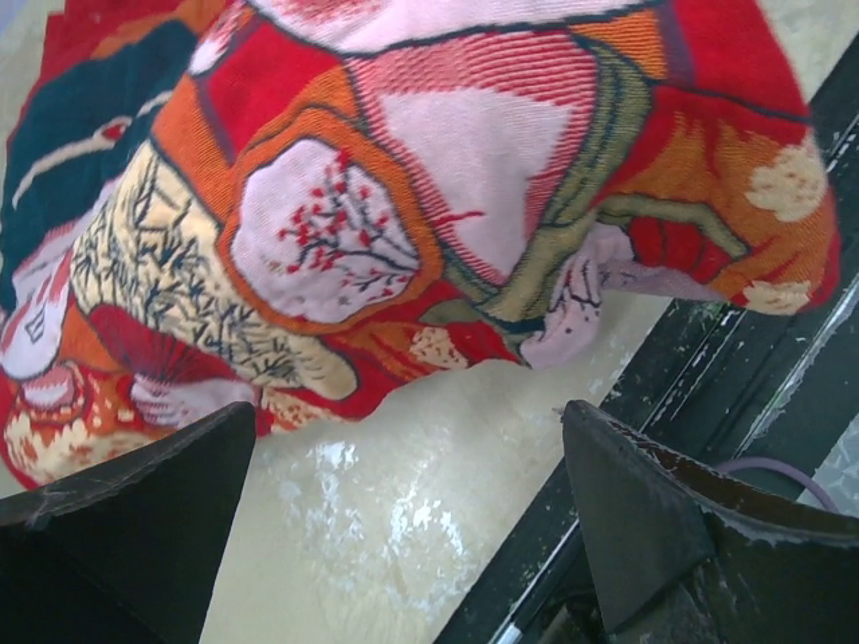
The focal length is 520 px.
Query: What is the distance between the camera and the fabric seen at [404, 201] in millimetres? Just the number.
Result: 151
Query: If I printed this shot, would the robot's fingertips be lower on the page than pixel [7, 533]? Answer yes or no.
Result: no
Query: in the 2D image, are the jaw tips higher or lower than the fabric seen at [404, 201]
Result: lower
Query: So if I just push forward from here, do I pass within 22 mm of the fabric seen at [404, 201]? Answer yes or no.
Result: no
